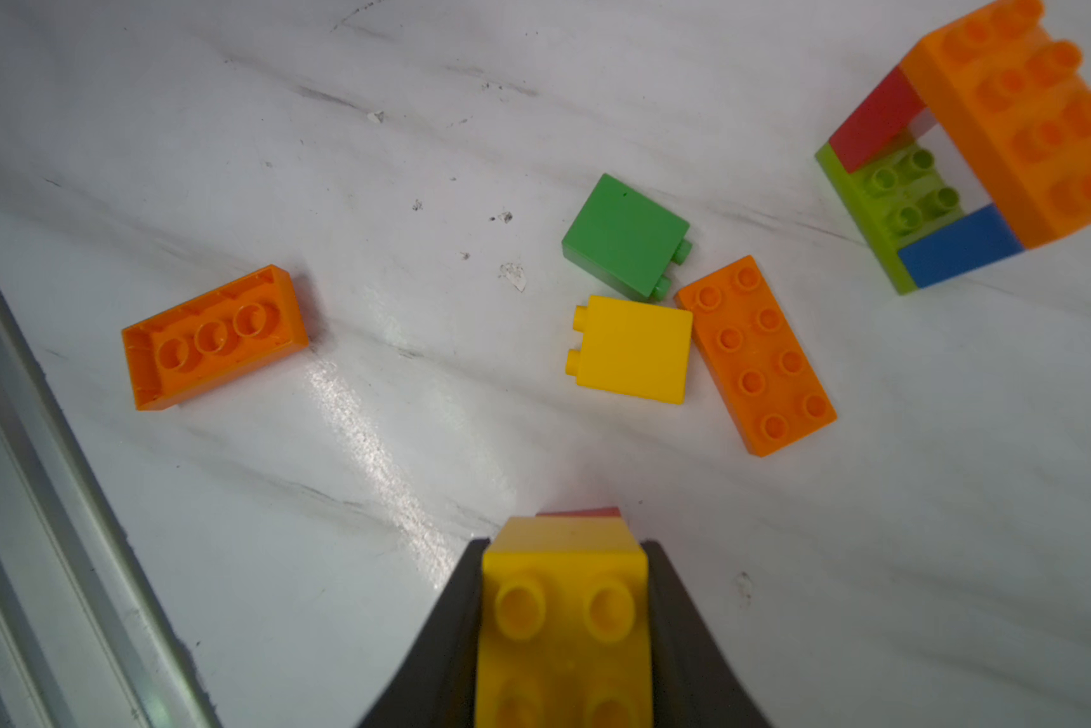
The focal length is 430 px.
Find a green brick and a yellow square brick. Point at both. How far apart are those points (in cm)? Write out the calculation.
Green brick: pixel (625, 239), depth: about 15.9 cm
Yellow square brick: pixel (562, 662), depth: about 7.4 cm
Difference across the image: about 8.8 cm
Depth difference = 15.9 - 7.4 = 8.5 cm
Total distance = sqrt(difference across the image^2 + depth difference^2) = sqrt(8.8^2 + 8.5^2) = 12.2 cm
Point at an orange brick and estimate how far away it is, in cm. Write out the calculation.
Position in the image: (773, 396)
Edge pixels: (714, 377), (795, 336)
Size in the image = sqrt((795 - 714)^2 + (377 - 336)^2) = 91 px
Actual size: about 3.3 cm
Distance = focal length * actual size / size in the image = 430 * 3.3 / 91 = 15.6 cm
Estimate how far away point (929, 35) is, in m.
0.12
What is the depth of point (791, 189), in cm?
17.5
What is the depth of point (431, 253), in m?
0.18
